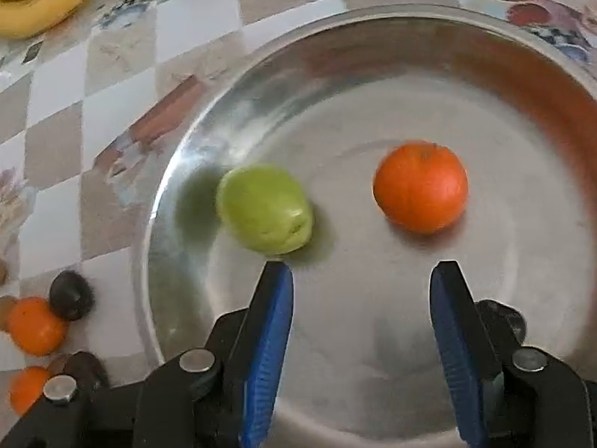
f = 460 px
Q1. If the column index for the green fruit at (264, 208) were accidentally copied from the orange fruit at (420, 187), would it be too small or too large, with columns numbered left to right?
A1. too large

Q2. If the photo is rotated 180 degrees, on which side of the orange fruit at (420, 187) does the green fruit at (264, 208) appear, right or left?
A2. right

